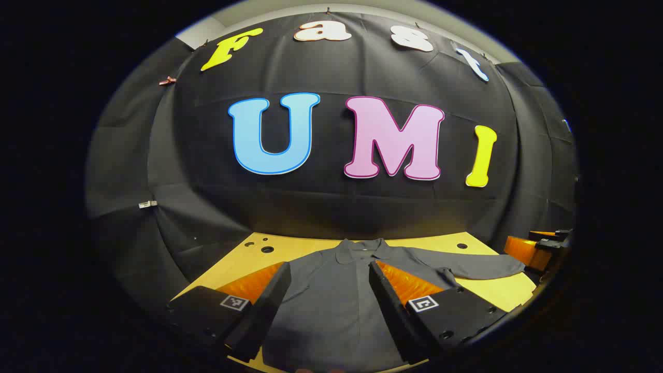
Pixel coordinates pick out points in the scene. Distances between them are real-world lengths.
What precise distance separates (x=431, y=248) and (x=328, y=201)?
1.577 ft

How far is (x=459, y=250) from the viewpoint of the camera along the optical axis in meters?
0.495

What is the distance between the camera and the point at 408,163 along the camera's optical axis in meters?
0.518

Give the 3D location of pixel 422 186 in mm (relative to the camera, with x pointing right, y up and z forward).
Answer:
(337, 19, 543)

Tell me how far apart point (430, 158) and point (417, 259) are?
0.397 meters

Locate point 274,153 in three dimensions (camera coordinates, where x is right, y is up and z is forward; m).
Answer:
(-0.192, 0.144, 0.530)

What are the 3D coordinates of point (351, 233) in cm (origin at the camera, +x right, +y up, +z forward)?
(8.8, -19.9, 66.1)

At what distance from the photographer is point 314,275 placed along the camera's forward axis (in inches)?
17.33

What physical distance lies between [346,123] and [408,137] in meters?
0.211

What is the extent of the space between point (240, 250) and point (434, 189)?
0.806 metres

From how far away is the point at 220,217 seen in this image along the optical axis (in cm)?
65.1

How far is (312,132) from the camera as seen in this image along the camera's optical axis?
0.505m

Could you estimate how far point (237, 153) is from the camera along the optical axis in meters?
0.526

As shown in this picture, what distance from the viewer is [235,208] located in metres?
0.630

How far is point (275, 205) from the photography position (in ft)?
2.029

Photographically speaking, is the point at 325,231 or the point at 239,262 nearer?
the point at 239,262

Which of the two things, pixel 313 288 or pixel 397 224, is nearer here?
pixel 313 288

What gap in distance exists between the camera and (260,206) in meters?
0.623

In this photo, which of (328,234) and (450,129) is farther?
(328,234)

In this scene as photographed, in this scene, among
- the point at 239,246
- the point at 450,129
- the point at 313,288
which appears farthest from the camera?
the point at 239,246

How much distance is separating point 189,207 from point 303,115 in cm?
67.1

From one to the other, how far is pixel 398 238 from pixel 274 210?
0.541 m

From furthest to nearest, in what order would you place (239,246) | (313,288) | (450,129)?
(239,246)
(450,129)
(313,288)
